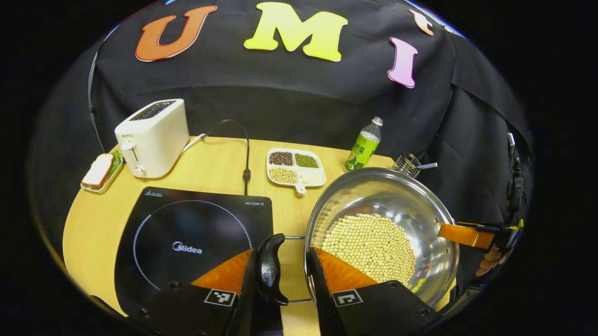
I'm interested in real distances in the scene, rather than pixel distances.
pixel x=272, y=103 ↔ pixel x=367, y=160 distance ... 38.3 centimetres
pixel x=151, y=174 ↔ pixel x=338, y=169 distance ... 50.3 centimetres
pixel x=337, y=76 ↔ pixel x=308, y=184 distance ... 46.8 centimetres
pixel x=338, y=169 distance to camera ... 49.4 centimetres
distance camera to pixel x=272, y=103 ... 55.3 centimetres
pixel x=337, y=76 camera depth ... 52.9 centimetres
